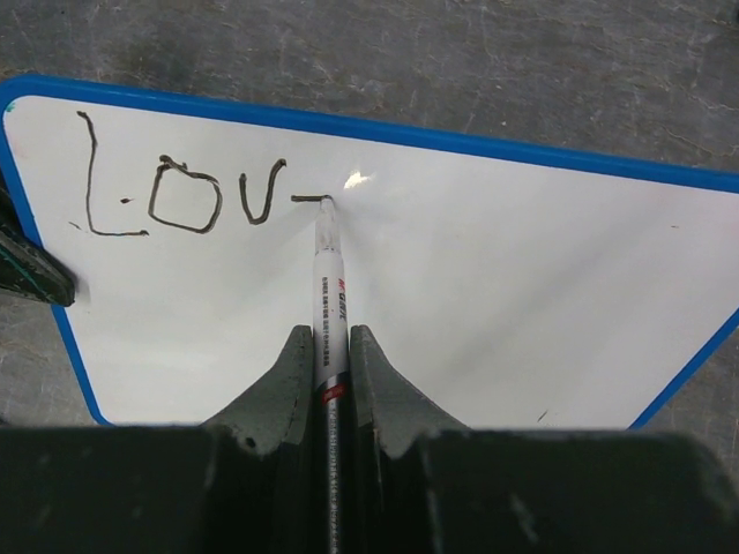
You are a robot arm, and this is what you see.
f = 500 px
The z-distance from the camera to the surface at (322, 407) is 0.09 m.
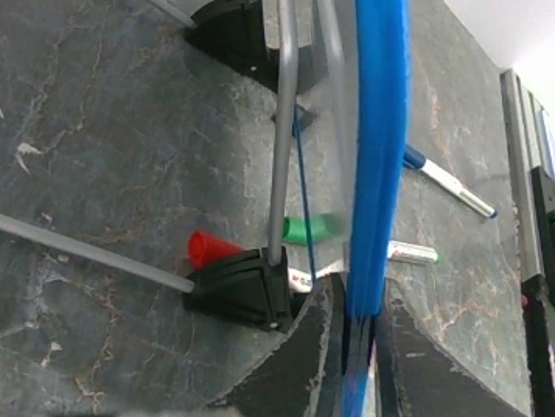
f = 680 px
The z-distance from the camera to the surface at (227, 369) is 0.26 m.
